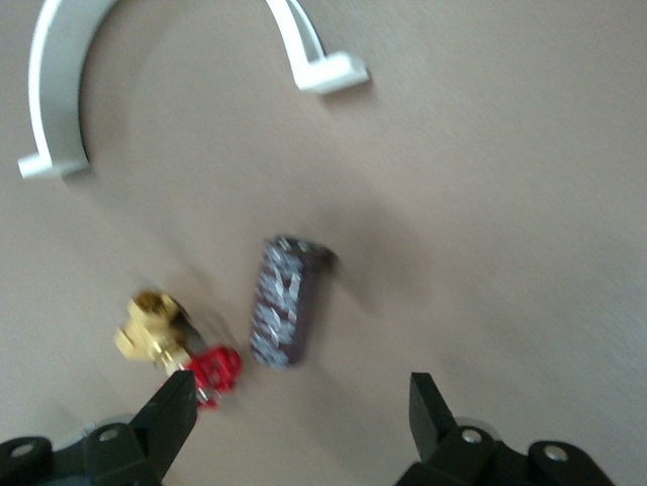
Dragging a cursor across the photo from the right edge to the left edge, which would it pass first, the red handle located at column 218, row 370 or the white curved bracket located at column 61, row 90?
the red handle

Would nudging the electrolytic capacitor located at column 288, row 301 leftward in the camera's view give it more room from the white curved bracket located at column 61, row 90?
no

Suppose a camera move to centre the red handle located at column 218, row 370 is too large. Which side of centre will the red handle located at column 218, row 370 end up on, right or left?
right

